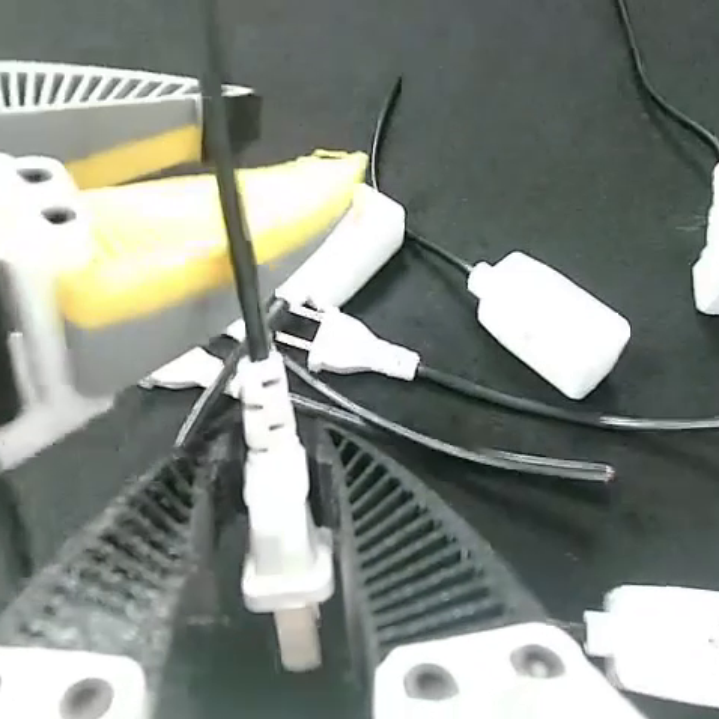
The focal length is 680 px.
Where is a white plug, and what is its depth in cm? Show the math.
Pixel: (545, 319)
Opposite edges: (476, 264), (611, 369)
Size in pixels = √((611 − 476)² + (369 − 264)²) = 171 px
Real size ≈ 5.8 cm
Depth = focal length × real size / size in pixels = 680 × 5.8 / 171 = 23.1 cm
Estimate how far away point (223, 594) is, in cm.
21.9
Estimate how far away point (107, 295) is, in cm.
9.4
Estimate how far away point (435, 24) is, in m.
0.328
